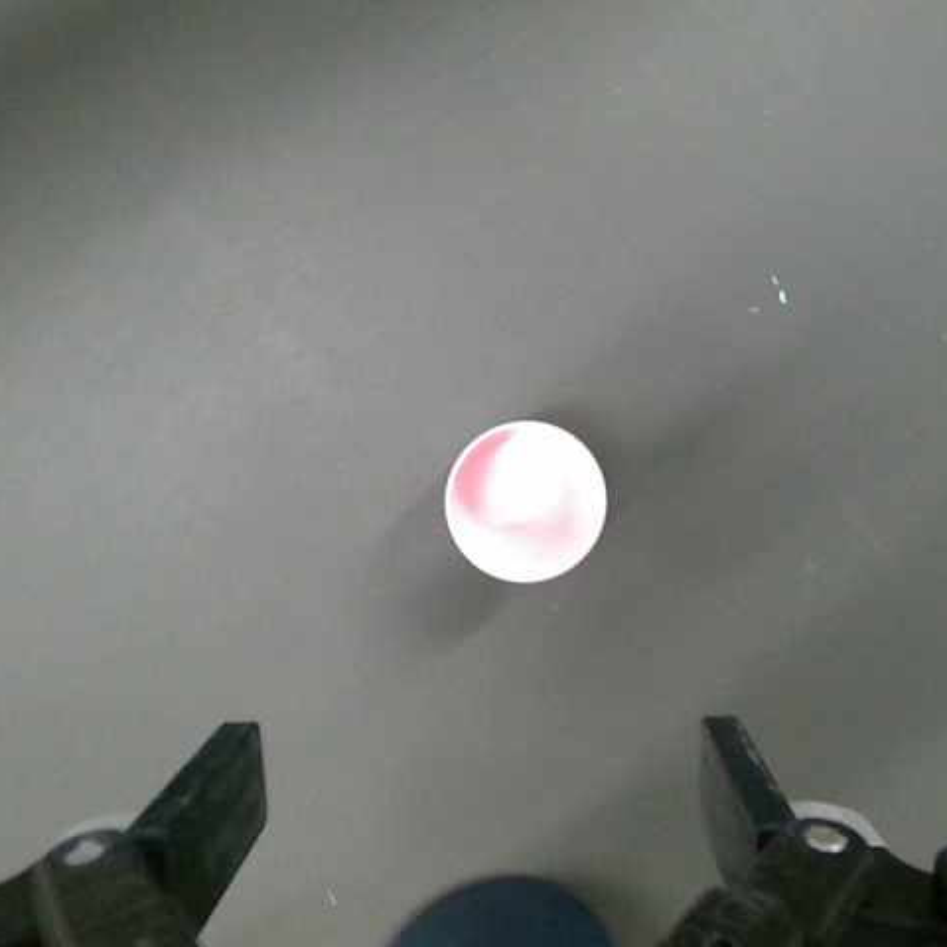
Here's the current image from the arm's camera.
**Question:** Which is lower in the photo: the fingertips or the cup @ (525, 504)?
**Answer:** the fingertips

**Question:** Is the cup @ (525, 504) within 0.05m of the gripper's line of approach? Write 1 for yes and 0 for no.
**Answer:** 1

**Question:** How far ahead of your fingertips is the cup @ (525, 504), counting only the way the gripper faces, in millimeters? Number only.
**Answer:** 253

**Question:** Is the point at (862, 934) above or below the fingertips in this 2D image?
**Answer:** below

